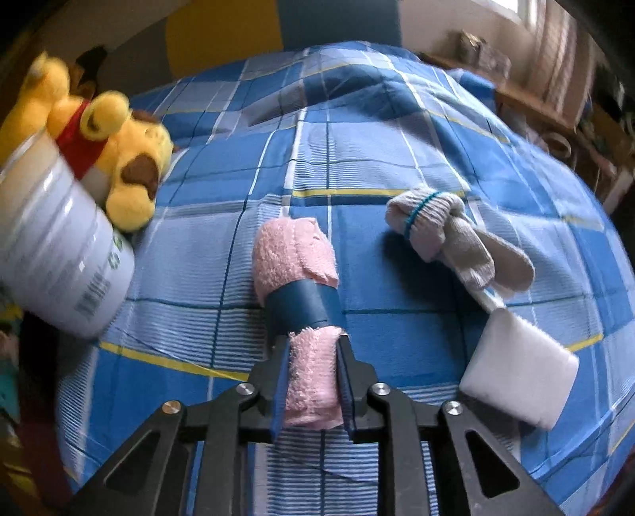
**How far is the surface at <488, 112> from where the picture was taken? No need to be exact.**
About 34 centimeters.

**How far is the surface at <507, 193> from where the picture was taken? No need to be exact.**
About 20 centimeters.

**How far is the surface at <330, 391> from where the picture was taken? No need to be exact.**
About 10 centimeters.

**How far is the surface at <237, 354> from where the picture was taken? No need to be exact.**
About 15 centimeters.

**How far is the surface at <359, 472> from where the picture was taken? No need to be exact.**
About 11 centimeters.

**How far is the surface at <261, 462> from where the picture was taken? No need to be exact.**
About 11 centimeters.

